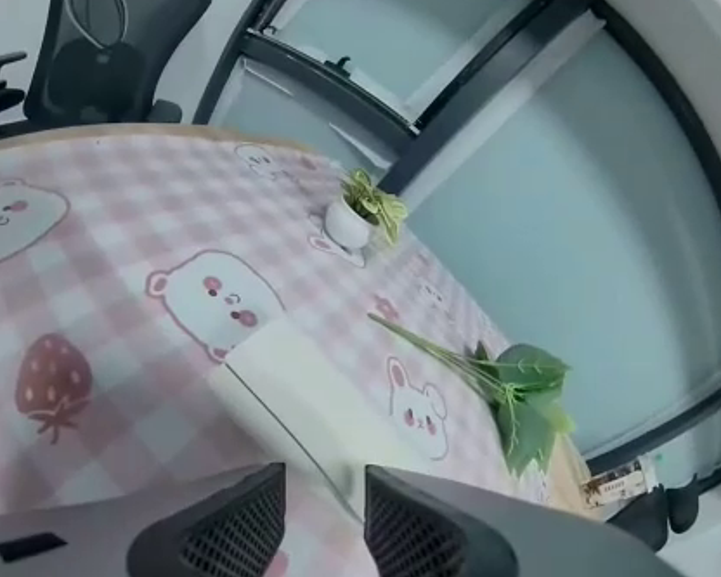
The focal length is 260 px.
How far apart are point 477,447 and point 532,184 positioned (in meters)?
0.91

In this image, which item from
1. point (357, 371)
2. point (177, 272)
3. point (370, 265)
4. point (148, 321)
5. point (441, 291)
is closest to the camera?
point (148, 321)

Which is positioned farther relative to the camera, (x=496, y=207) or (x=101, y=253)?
(x=496, y=207)

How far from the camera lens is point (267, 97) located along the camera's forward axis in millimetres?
971

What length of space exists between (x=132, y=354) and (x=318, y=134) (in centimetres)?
109.1

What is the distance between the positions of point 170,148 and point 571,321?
1260 millimetres

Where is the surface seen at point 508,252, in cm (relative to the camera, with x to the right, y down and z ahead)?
(54.0, -14.4, 92.0)

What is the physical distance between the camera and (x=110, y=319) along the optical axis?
10.2 cm

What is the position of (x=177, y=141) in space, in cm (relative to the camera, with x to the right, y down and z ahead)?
(-20.3, -18.1, 24.9)

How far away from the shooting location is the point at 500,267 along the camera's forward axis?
3.111 feet

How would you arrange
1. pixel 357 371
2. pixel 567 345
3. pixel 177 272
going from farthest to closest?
pixel 567 345, pixel 357 371, pixel 177 272

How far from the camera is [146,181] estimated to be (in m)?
0.18

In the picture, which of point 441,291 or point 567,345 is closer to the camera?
point 441,291

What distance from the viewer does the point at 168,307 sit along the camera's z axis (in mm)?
130

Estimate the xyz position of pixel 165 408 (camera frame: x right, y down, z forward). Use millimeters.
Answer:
(-93, 55, 95)

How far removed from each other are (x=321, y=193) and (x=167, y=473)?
38.6cm

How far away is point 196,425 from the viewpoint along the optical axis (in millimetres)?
100

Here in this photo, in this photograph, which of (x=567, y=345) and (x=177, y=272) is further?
(x=567, y=345)

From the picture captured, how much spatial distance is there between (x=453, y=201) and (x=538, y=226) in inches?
12.20

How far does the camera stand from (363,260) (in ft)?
1.07

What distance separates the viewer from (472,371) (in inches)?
11.51

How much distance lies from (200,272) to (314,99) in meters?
1.05

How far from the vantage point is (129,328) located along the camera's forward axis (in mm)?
107
